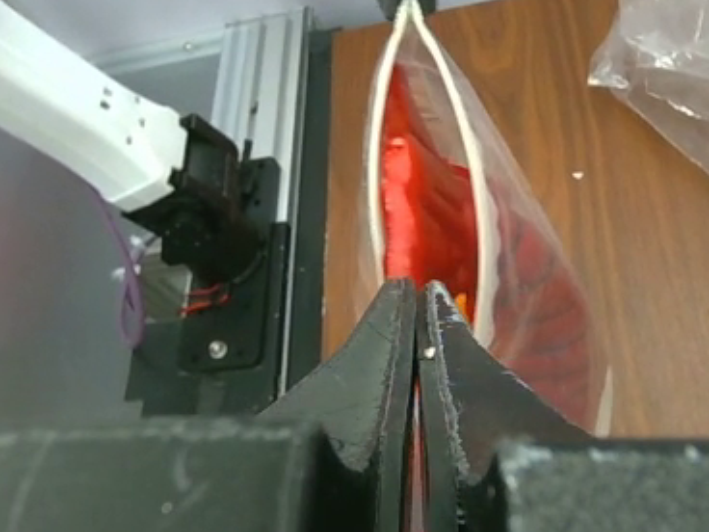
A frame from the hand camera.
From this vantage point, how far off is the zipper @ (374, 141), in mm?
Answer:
The depth of the zipper @ (374, 141) is 171 mm.
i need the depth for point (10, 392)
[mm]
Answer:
The distance from the camera to point (10, 392) comes out to 674 mm.
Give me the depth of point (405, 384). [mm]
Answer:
Point (405, 384) sits 96 mm from the camera.
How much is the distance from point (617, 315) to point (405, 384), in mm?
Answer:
Measured in 3D, the distance from point (617, 315) to point (405, 384) is 479 mm.
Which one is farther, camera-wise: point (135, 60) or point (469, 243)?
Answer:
Between point (135, 60) and point (469, 243), the greater distance from the camera belongs to point (135, 60).
